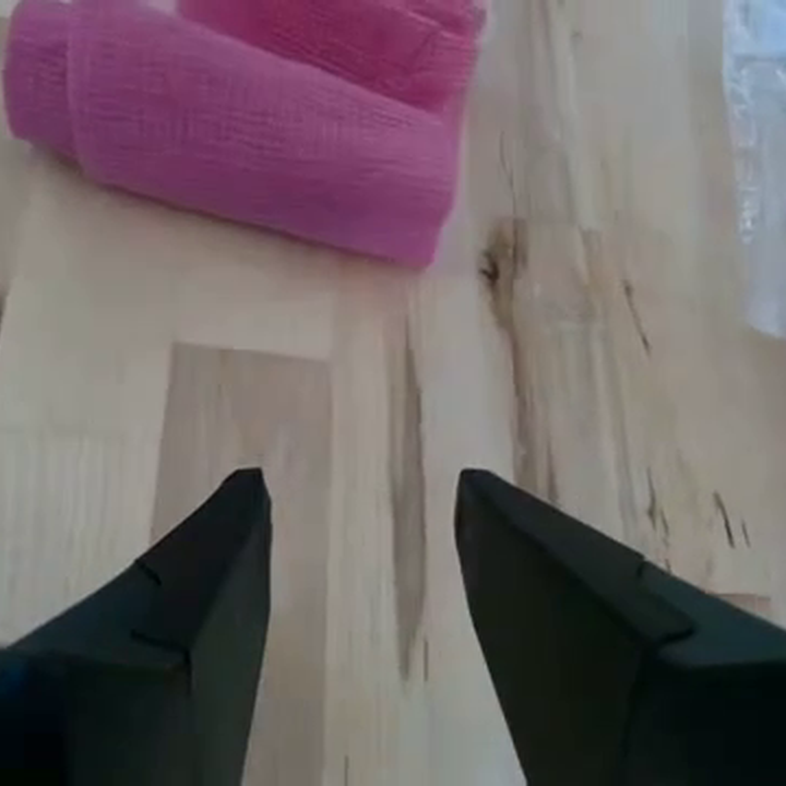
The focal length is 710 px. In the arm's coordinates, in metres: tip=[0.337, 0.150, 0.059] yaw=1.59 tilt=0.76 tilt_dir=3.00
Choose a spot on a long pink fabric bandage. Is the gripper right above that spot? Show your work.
Long pink fabric bandage: pixel (199, 121)
Spot straight below the gripper: (302, 571)
Error right in the image ~ -0.031 m
Error up in the image ~ 0.105 m
Image right, in the arm's axes = (cos(yaw), sin(yaw)) = (cos(1.59), sin(1.59)) = (-0.019, 1.000)
Image up, in the arm's axes = (-sin(yaw), cos(yaw)) = (-1.000, -0.019)
Move = error right * image right + error up * image up = -0.031 * (-0.019, 1.000) + 0.105 * (-1.000, -0.019) = (-0.104, -0.033) m
New position = tip + move = (0.337, 0.150) + (-0.104, -0.033) = (0.233, 0.117) m
Length of the move = sqrt((-0.104)**2 + (-0.033)**2) = 0.109 m
Lined up (within 0.02 m)? 0.109 >= 0.02, so no
